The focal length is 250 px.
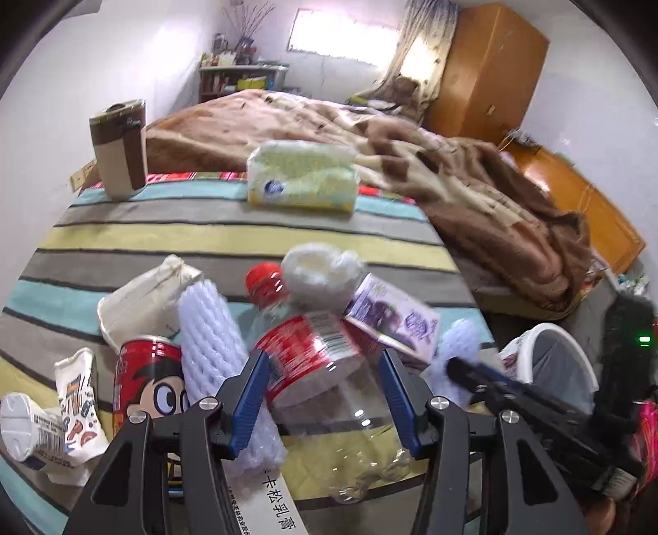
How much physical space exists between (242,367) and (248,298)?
3.59 inches

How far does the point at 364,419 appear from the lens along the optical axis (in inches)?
6.13

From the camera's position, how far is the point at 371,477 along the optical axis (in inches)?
5.06

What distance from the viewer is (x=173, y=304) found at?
0.150 m

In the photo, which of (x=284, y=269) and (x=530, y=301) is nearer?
(x=284, y=269)

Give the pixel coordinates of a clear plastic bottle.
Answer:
(325,371)

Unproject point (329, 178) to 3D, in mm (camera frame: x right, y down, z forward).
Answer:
(3, -133, 285)

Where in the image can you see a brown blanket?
(452, 173)

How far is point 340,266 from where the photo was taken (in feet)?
0.412

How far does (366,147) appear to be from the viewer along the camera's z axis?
0.656m

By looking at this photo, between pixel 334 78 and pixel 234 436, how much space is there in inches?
106.24

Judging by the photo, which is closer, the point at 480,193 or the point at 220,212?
the point at 220,212

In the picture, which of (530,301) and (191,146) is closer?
(191,146)

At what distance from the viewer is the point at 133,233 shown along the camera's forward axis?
21.8 cm

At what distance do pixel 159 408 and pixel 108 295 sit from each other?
14.7 centimetres

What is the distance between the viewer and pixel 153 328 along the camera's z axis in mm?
141

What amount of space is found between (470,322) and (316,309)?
0.150 metres

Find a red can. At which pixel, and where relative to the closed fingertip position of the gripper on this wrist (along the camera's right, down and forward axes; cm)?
[146, 383], offset (-8.9, 1.2, -3.5)

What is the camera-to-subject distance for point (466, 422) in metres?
0.065

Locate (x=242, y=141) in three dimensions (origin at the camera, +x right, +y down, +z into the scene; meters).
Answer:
(-0.203, -0.356, 0.512)

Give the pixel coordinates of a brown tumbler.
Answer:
(119,150)

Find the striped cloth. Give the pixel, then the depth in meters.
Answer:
(206, 247), 0.227 meters

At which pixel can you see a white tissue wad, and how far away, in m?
(321, 272), 0.125 m
